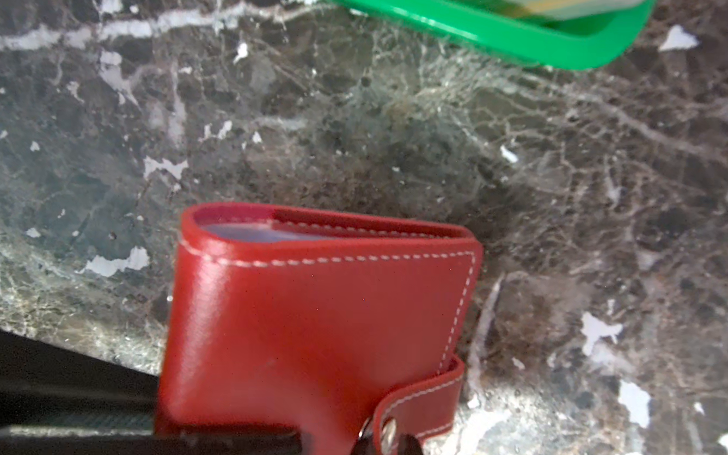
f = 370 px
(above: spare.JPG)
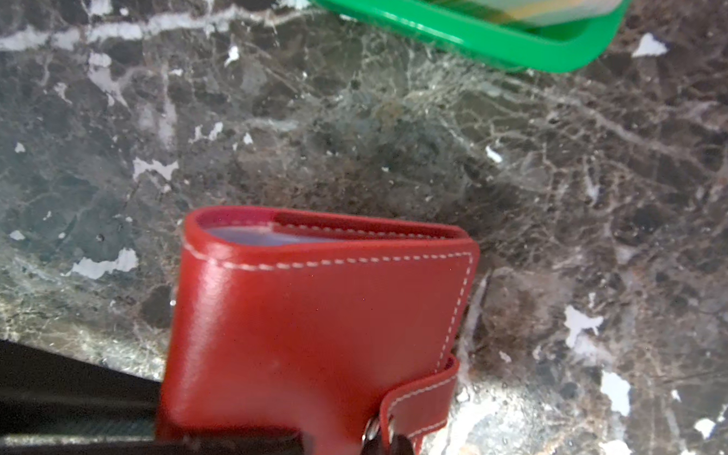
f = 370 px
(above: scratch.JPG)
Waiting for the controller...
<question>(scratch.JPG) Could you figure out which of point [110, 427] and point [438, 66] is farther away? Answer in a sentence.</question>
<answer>It's point [438, 66].</answer>
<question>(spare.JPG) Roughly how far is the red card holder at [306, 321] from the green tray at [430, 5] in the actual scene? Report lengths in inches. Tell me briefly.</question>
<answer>Estimated: 2.6 inches.</answer>
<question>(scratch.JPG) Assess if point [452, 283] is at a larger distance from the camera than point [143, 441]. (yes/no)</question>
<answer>yes</answer>
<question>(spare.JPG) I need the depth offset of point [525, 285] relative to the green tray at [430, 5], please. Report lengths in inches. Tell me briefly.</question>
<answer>1.5 inches.</answer>
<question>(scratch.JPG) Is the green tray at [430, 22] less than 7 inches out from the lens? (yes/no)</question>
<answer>yes</answer>
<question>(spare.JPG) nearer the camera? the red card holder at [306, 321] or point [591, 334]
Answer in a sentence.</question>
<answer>The red card holder at [306, 321] is nearer.</answer>
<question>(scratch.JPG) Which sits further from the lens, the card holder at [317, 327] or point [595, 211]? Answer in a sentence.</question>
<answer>The more distant is point [595, 211].</answer>
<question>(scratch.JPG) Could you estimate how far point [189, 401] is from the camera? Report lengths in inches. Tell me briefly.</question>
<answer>Depth: 2.9 inches.</answer>
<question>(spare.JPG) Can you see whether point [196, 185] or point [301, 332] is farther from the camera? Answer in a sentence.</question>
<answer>Point [196, 185] is farther.</answer>
